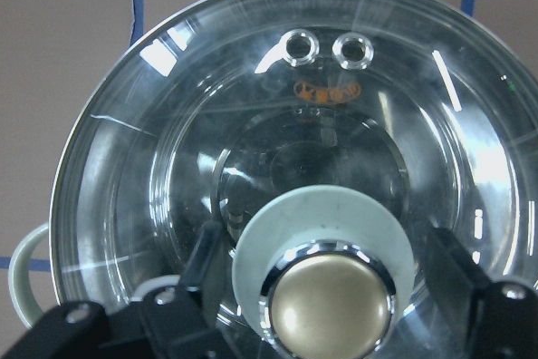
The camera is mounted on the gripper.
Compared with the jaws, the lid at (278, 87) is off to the left.
